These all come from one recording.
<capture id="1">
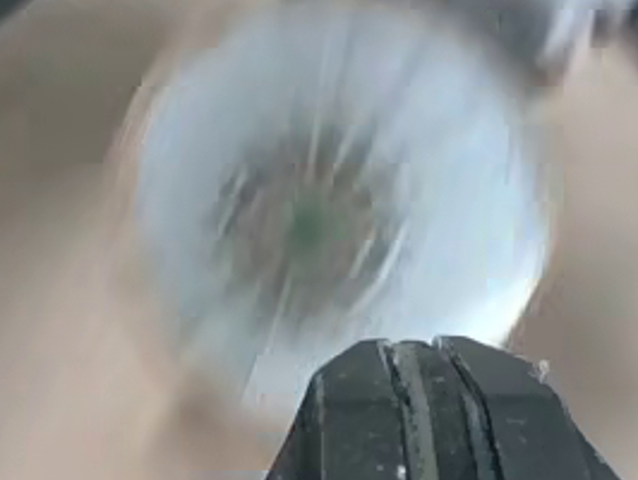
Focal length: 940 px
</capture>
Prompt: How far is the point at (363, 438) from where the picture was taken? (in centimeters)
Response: 7.2 centimetres

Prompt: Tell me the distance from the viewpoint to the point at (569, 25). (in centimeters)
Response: 20.0 centimetres

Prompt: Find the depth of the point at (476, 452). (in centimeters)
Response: 7.1 centimetres

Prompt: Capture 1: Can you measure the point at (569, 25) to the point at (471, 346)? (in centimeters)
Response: 13.2 centimetres

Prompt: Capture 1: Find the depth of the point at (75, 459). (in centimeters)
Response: 23.9 centimetres

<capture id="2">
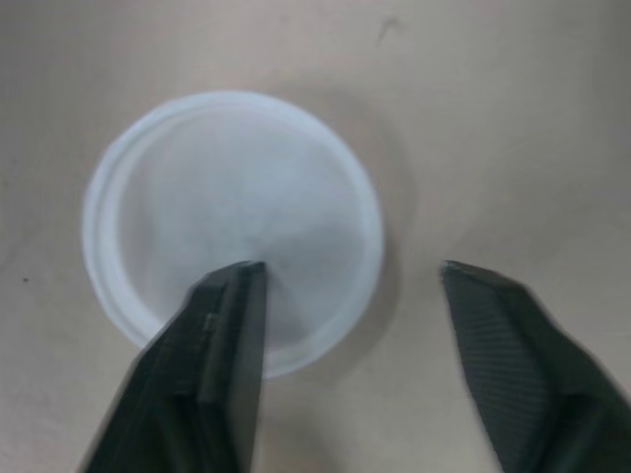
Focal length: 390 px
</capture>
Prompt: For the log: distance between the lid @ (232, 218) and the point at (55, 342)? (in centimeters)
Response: 5.6 centimetres

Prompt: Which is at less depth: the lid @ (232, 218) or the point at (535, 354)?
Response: The point at (535, 354)

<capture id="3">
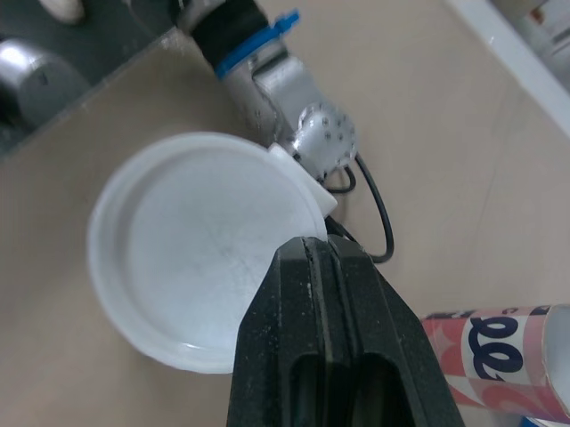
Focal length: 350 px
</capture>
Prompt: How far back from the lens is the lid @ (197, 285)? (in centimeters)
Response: 10.2 centimetres

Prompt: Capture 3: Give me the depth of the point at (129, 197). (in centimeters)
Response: 9.4 centimetres

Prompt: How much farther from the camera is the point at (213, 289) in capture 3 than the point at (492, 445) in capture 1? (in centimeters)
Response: 3.1 centimetres

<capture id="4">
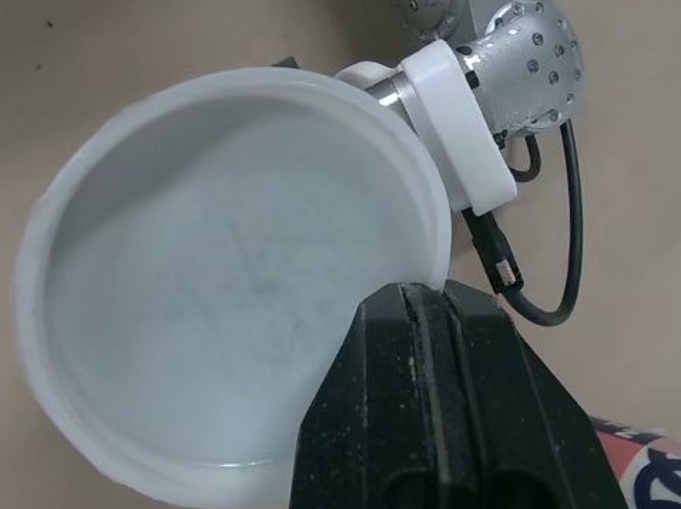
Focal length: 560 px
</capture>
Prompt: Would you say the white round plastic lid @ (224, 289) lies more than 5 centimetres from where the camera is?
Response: Yes

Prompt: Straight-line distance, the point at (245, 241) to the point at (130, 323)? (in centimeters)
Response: 2.5 centimetres

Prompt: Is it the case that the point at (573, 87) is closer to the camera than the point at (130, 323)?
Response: No

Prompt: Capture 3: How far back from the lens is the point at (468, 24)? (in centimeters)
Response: 54.1 centimetres

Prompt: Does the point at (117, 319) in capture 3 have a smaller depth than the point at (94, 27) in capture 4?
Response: Yes

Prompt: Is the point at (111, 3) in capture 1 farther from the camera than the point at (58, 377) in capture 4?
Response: Yes

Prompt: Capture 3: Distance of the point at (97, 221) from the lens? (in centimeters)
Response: 9.2 centimetres

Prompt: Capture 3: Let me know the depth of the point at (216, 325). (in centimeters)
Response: 10.0 centimetres

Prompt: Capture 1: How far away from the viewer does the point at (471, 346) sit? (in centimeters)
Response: 8.7 centimetres

